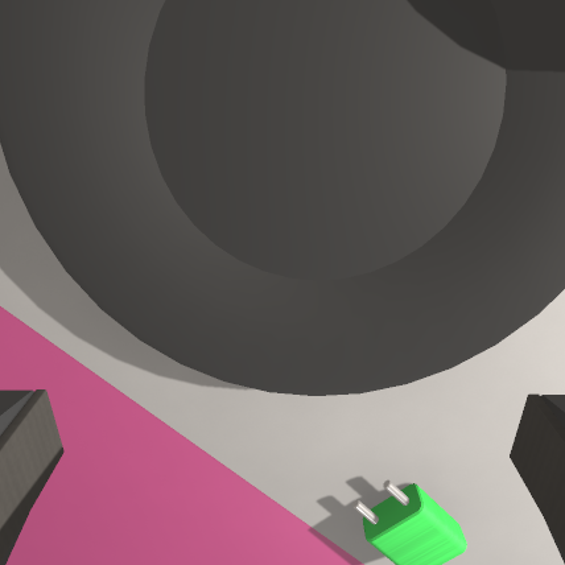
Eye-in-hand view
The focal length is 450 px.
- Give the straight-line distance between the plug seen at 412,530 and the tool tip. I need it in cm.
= 15.8
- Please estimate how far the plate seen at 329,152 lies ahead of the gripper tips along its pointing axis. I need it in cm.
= 9.2
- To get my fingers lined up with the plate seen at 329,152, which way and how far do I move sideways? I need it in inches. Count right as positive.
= +0.6
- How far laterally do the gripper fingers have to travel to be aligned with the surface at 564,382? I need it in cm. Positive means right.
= +12.5
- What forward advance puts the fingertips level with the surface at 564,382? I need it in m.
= 0.090
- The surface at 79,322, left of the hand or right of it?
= left
